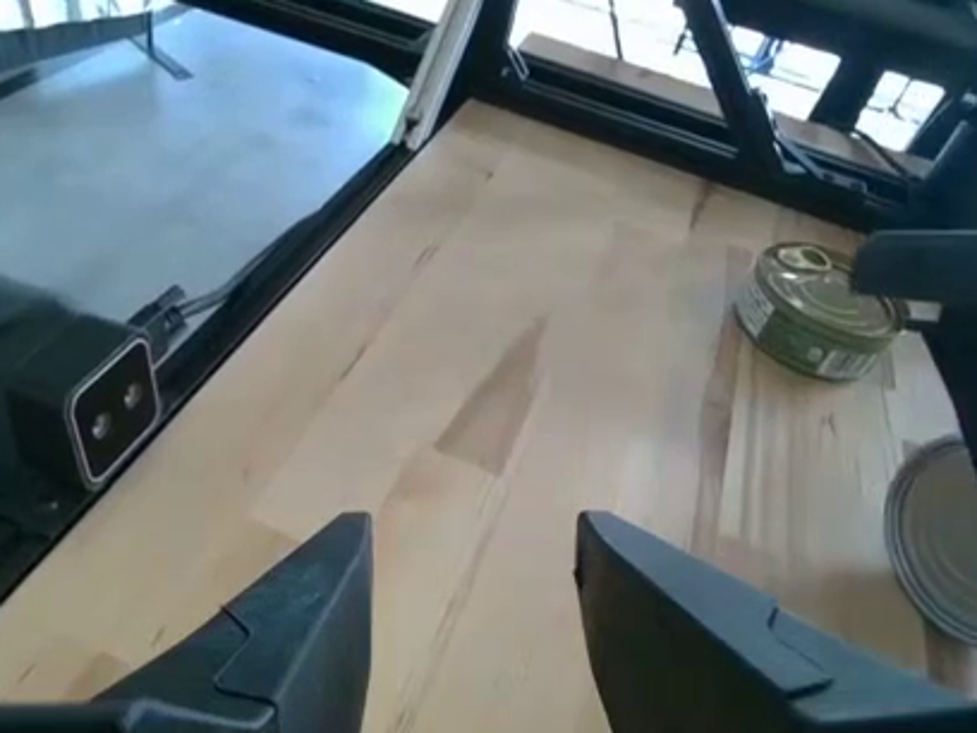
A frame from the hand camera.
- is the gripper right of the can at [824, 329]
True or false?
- false
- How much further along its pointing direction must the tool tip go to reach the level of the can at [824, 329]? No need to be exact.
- 30 cm
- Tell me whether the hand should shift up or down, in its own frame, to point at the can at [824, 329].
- down
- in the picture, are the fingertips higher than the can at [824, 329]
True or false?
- false
